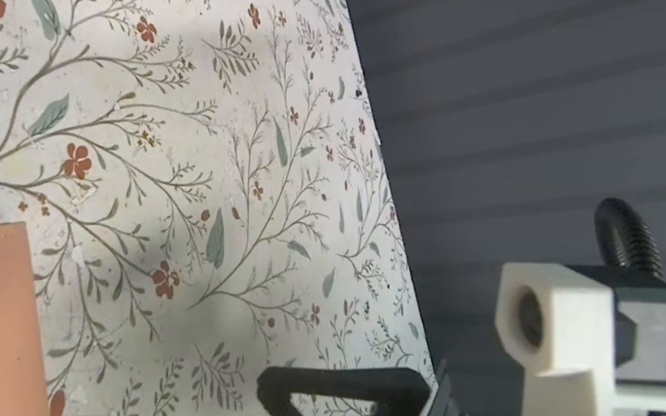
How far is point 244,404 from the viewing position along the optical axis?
0.313 metres

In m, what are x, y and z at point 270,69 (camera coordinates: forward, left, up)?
(0.394, 0.048, 0.097)

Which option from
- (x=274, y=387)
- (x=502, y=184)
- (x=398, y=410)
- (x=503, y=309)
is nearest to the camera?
(x=503, y=309)

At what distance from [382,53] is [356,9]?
5.7 cm

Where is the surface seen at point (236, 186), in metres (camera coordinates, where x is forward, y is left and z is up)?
(0.332, 0.062, 0.013)

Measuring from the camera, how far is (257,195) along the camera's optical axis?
356mm

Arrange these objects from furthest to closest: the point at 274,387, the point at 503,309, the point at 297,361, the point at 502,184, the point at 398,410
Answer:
the point at 502,184 > the point at 297,361 > the point at 398,410 > the point at 274,387 > the point at 503,309

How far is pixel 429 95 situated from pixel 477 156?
7.7 centimetres

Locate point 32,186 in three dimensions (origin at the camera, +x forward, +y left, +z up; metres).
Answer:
(0.193, 0.121, 0.007)

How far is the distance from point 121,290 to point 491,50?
479mm

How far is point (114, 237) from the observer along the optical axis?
23.2 cm

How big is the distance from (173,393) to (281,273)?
0.126 m

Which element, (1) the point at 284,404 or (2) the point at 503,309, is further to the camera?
(1) the point at 284,404

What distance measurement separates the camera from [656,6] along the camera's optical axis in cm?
54.7

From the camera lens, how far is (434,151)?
0.640m

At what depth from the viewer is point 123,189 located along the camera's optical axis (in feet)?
0.790

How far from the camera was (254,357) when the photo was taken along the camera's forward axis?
0.328 m

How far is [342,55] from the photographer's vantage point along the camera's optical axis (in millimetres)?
533

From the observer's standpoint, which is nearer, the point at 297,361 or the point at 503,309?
the point at 503,309

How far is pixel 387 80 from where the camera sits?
636 millimetres

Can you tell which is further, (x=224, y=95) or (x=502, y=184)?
(x=502, y=184)

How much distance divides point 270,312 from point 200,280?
0.074 metres

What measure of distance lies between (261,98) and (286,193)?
6.7 cm
